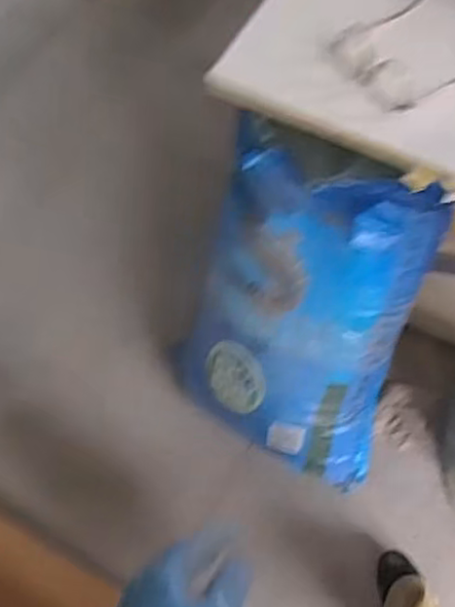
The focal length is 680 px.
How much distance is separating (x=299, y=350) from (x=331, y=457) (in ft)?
0.94

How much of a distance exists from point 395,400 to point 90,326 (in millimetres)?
842

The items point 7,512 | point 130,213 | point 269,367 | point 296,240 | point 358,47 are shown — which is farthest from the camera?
point 130,213

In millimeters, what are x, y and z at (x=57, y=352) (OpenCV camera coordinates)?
(-441, 132, 1838)

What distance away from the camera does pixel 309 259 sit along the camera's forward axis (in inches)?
45.93

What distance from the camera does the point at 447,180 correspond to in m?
0.83

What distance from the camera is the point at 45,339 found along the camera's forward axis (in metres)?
1.83

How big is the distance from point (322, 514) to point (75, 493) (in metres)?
0.70

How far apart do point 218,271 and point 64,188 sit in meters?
0.90

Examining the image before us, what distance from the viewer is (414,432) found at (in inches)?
57.42

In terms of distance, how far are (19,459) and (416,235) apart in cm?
116.9

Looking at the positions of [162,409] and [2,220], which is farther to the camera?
[2,220]

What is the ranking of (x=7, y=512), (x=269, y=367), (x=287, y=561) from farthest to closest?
(x=7, y=512), (x=287, y=561), (x=269, y=367)

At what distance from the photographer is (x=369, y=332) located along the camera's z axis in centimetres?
125.4

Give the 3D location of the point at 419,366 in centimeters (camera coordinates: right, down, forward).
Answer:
(47.4, 15.5, 165.2)

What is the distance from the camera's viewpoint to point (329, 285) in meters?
1.19

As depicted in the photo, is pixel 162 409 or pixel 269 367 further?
pixel 162 409

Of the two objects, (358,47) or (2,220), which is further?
(2,220)

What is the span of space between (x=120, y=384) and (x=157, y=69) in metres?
0.88

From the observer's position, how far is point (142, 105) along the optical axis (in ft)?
6.73

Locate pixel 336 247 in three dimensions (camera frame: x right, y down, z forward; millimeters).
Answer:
(183, -91, 1155)

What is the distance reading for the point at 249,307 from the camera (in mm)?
1259

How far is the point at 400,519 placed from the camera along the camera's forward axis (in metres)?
1.40
